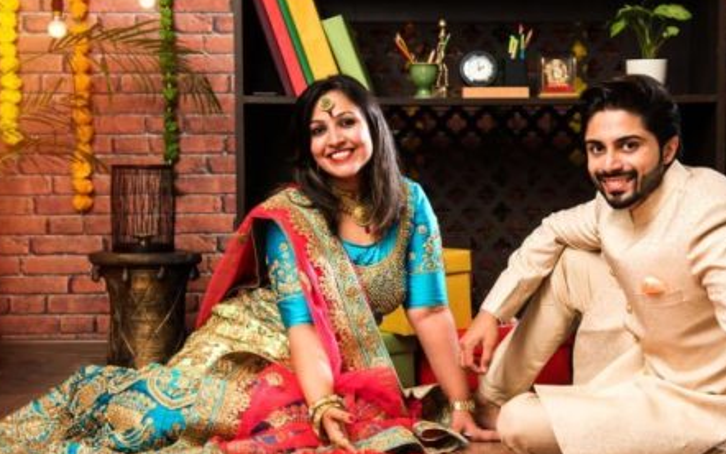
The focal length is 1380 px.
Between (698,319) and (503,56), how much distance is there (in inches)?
80.5

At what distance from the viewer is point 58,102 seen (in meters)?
5.15

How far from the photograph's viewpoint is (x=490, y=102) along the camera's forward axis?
4.58 metres

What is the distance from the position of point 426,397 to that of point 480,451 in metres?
0.40

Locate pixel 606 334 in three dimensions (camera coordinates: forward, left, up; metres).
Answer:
(3.27, -0.58, -0.26)

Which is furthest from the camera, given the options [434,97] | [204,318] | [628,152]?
[434,97]

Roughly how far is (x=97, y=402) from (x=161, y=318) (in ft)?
3.96

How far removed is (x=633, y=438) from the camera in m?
2.97

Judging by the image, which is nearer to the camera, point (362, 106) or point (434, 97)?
point (362, 106)

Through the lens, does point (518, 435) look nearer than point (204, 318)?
Yes

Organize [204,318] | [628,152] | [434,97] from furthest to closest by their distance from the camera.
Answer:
[434,97]
[204,318]
[628,152]

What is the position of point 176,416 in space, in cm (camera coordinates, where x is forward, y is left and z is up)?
(334, 45, -46)

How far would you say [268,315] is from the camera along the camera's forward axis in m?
3.55

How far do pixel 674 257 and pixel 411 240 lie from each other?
839mm

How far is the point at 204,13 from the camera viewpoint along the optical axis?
16.7 ft

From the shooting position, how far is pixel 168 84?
5073 mm

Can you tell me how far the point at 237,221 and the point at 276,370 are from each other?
1.13 metres

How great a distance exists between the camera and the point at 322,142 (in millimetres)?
3485

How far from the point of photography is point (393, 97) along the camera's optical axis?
4582 millimetres

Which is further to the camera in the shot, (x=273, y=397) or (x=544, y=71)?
(x=544, y=71)

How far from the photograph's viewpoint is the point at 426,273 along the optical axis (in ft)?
11.7

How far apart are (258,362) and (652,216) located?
1090 mm

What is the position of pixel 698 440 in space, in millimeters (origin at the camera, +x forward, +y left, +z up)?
(2980, -736, -466)
